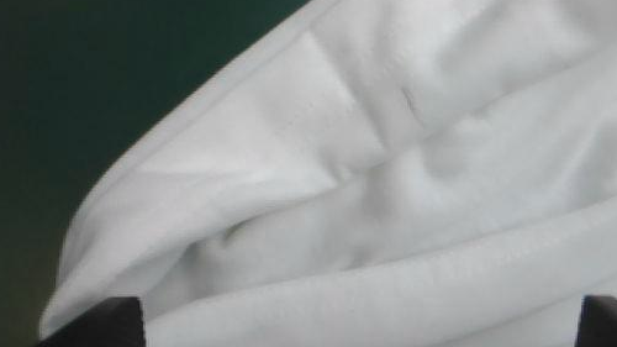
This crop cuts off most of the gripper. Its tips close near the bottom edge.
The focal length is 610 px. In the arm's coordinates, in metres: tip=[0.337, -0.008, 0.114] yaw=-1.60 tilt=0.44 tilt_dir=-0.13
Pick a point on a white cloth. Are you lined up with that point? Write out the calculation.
White cloth: at (502, 127)
Going straight down, the gripper lands at: (359, 316)
Offset right in the picture: about 0.039 m
Offset up in the picture: about 0.046 m
Picture right, in the arm's axes = (cos(yaw), sin(yaw)) = (cos(-1.60), sin(-1.60)) = (-0.029, -1.000)
Picture up, in the arm's axes = (-sin(yaw), cos(yaw)) = (1.000, -0.029)
Move = offset right * picture right + offset up * picture up = 0.039 * (-0.029, -1.000) + 0.046 * (1.000, -0.029) = (0.045, -0.040) m
New position = tip + move = (0.337, -0.008) + (0.045, -0.040) = (0.382, -0.048) m
Distance to move = sqrt(0.045^2 + (-0.040)^2) = 0.060 m
Lined up (within 0.02 m)? 0.060 >= 0.02, so no
